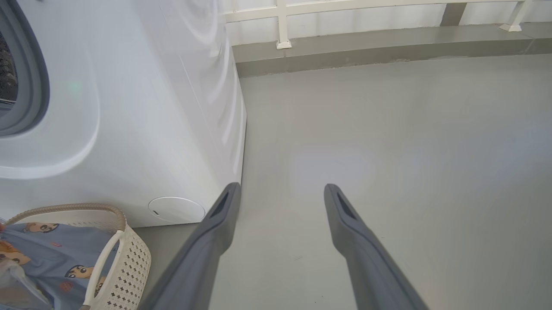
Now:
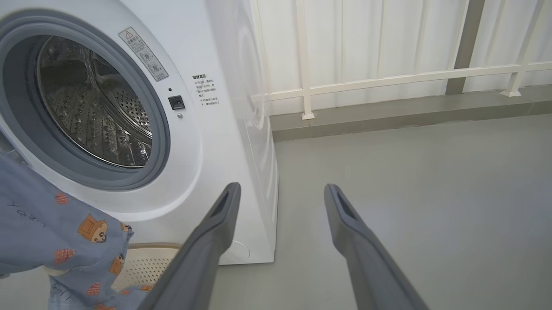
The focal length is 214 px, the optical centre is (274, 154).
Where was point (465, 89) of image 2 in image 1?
[463, 21]
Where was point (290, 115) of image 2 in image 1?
[262, 44]
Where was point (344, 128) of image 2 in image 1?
[325, 61]
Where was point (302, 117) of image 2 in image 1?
[277, 46]
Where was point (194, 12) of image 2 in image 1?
out of view
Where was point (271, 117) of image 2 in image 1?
[236, 45]
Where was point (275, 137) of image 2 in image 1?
[241, 70]
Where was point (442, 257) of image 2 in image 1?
[428, 207]
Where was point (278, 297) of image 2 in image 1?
[241, 258]
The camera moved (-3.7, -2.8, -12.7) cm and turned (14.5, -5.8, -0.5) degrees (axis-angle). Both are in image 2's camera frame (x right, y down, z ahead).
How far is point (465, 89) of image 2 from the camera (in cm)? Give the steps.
In image 1: (463, 21)
Lens distortion: too large to triangulate
Depth ≈ 114.2 cm
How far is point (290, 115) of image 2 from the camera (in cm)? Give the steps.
In image 1: (262, 44)
Lens distortion: small
Corrected for the turn = (262, 44) rotated by (-14.5, 5.8, 0.5) degrees = (285, 106)
Parallax in y = 106 - 115 = -9 px, too small to triangulate
Depth ≈ 118.5 cm
